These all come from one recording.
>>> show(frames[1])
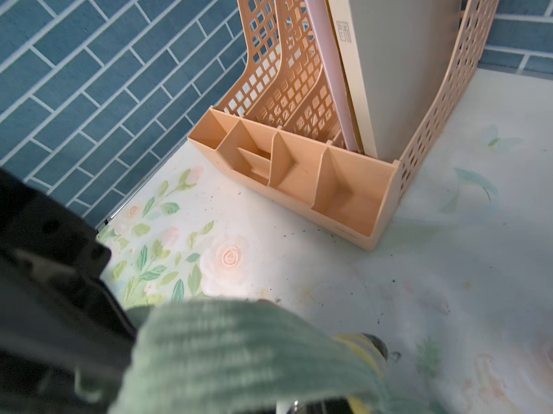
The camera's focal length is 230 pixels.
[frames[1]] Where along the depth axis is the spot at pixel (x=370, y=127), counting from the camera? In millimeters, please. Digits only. 219
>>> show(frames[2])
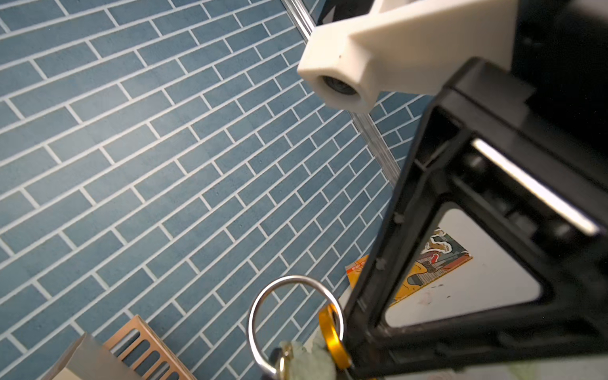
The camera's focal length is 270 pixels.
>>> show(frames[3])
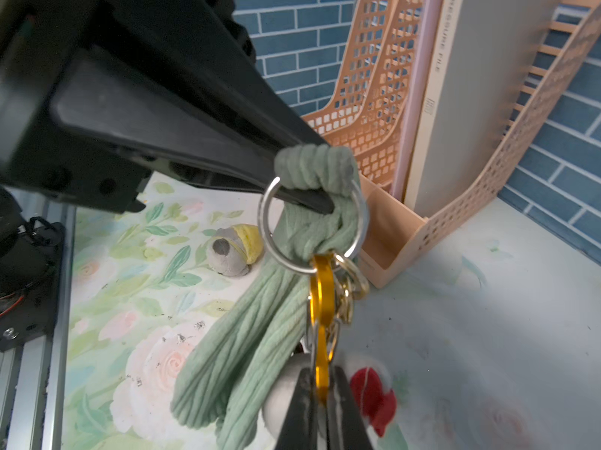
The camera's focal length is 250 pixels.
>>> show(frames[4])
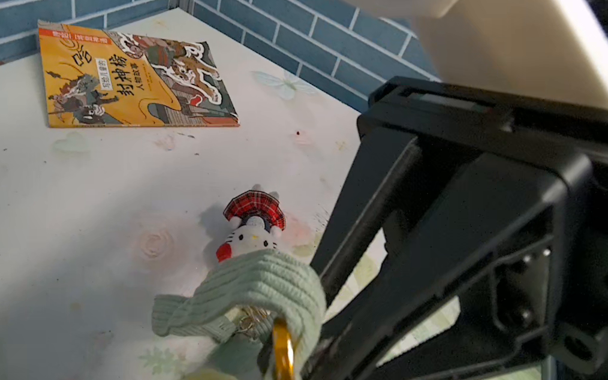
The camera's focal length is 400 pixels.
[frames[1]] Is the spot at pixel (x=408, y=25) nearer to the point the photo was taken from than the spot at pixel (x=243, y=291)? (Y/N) Y.
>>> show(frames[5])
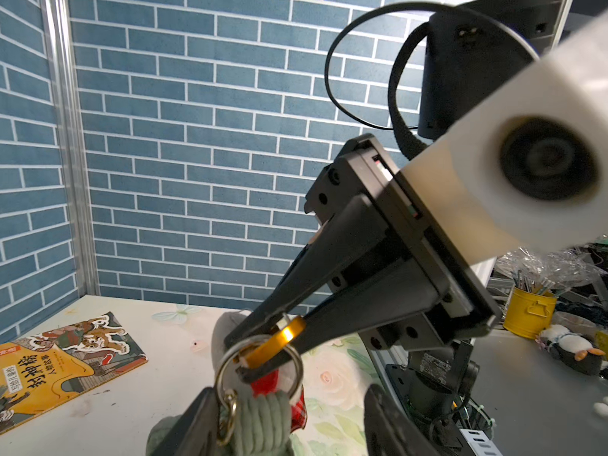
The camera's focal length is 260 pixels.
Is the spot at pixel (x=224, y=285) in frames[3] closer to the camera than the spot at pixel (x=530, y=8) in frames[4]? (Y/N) N.
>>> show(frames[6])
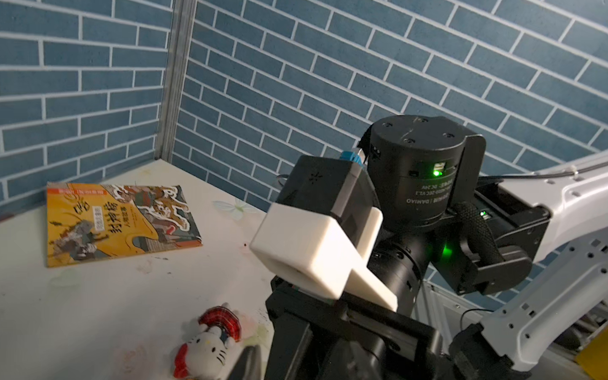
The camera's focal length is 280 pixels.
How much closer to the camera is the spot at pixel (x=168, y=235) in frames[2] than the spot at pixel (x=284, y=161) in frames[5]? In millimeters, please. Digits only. 120
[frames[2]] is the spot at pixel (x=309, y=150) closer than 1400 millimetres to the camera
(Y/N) Y.
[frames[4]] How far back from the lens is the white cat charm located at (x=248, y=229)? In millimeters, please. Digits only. 379
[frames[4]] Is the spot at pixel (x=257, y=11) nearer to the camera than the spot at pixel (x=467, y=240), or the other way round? spot at pixel (x=467, y=240)
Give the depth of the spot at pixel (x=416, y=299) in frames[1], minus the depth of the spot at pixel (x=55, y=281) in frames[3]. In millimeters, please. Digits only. -126
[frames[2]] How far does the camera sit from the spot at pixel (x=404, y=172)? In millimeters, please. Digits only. 74
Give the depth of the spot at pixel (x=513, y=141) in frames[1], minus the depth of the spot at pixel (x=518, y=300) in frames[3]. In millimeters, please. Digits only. -45
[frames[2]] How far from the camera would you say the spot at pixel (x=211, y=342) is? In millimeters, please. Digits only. 514
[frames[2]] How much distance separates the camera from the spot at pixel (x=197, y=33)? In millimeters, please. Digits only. 615
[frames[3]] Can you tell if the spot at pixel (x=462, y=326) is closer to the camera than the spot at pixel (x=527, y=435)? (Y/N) N.
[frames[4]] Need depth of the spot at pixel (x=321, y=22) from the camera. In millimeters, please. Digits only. 696
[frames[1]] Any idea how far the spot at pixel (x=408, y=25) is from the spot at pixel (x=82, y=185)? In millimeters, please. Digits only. 657
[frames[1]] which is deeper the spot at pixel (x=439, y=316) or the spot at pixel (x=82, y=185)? spot at pixel (x=82, y=185)
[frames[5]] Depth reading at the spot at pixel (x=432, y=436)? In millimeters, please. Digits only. 369
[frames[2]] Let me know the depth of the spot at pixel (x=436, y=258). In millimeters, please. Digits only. 514
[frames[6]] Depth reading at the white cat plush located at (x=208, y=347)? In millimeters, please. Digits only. 366
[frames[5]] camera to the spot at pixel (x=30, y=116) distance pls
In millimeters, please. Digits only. 495
